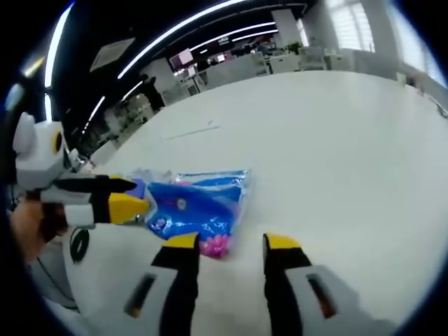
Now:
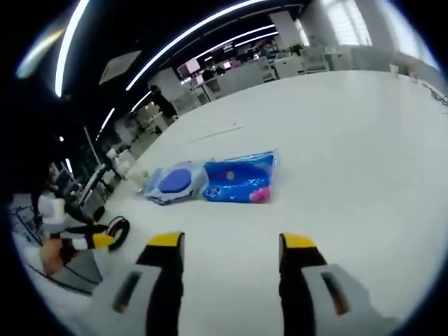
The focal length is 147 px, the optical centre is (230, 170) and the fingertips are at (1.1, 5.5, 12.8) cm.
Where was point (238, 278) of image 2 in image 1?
out of view
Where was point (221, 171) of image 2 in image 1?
[170, 197]
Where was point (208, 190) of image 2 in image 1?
[154, 220]
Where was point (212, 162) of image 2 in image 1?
[160, 183]
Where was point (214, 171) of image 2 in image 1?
[161, 195]
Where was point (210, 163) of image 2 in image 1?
[156, 184]
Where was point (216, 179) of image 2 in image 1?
[165, 206]
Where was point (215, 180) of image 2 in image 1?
[163, 207]
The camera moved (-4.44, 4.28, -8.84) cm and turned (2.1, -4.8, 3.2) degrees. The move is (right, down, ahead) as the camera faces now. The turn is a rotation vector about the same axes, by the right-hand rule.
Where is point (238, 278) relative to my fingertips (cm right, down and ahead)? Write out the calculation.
In image 1: out of view, so can't triangulate
Estimated depth ≈ 14.1 cm
Right of the camera ≈ 0.9 cm
Down from the camera ≈ 12.9 cm
Offset = (right, down, depth) - fingertips = (0.9, 12.9, 14.1) - (1.1, 5.5, 12.8) = (-0.2, 7.4, 1.3) cm
Between the fingers? no
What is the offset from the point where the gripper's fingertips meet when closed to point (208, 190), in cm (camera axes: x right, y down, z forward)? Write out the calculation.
In image 1: (154, 220)
Lens distortion: too large to triangulate
Estimated depth ≈ 27.0 cm
Right of the camera = (x - centre x) · depth / focal length = (208 - 230) · 27.0 / 147 = -4.0 cm
Down from the camera = (y - centre y) · depth / focal length = (190 - 170) · 27.0 / 147 = 3.7 cm
Offset = (right, down, depth) - fingertips = (-4.0, 3.7, 27.0) - (1.1, 5.5, 12.8) = (-5.1, -1.8, 14.2) cm
Between the fingers? no
